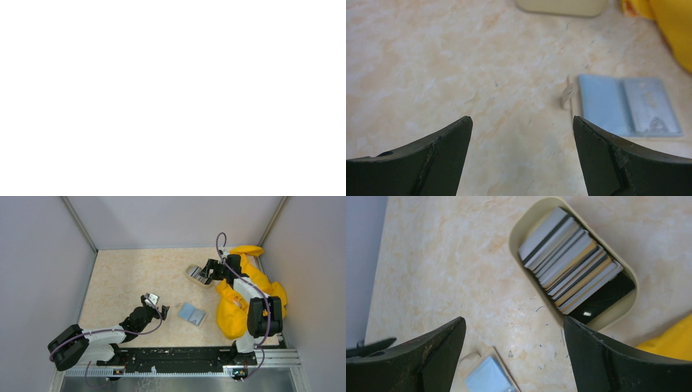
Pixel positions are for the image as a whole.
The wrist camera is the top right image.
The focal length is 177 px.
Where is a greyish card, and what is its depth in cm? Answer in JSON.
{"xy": [652, 108], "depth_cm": 25.3}
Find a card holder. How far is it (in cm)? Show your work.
Pixel: (627, 106)
Opposite edges: (581, 104), (673, 108)
Apparent size = √((673 − 581)² + (108 − 104)²) = 92 px
True size ≈ 13.4 cm
Distance = focal length × true size ÷ apparent size = 177 × 13.4 ÷ 92 = 25.8 cm
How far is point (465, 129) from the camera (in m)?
0.131
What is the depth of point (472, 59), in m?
0.305
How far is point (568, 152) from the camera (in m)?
0.234
